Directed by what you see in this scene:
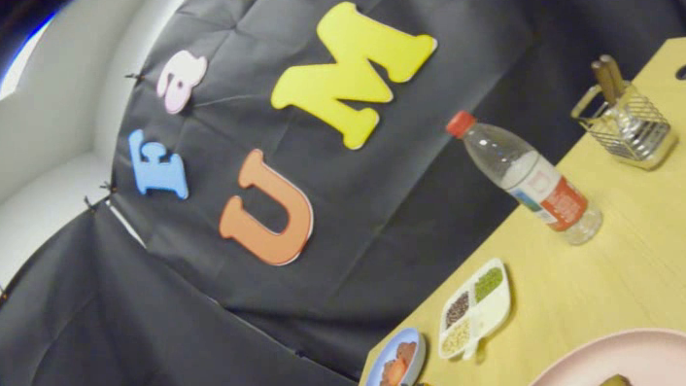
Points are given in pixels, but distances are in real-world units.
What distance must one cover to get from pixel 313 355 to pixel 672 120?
1.137 metres

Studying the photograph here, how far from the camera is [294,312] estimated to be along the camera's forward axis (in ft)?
3.015

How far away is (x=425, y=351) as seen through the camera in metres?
0.509

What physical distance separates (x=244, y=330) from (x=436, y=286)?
63.4 cm

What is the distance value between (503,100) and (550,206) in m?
0.432

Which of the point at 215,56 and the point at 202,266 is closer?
the point at 215,56

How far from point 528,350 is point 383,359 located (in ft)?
1.357

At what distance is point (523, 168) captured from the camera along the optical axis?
29.9cm

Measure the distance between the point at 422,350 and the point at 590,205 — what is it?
404mm

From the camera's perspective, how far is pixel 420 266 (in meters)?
0.788

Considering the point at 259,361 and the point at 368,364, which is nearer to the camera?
the point at 368,364

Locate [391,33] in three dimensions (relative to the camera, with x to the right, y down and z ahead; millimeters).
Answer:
(82, -455, 669)

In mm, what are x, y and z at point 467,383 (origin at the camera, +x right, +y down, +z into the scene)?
(157, 296, 325)

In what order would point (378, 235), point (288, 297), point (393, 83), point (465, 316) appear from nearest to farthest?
point (465, 316), point (393, 83), point (378, 235), point (288, 297)

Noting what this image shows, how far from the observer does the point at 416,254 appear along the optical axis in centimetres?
78.3

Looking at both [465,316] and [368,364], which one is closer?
[465,316]

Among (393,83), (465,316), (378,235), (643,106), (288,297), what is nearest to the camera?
(643,106)

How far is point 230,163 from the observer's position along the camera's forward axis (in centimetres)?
91.9

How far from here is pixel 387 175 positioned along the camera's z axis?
76.5 cm

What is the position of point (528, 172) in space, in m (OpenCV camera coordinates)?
(0.195, -0.033, 0.296)

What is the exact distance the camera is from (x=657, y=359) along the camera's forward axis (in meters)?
0.102

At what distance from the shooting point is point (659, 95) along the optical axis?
28.4 centimetres

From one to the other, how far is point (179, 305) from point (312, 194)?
2.029 ft
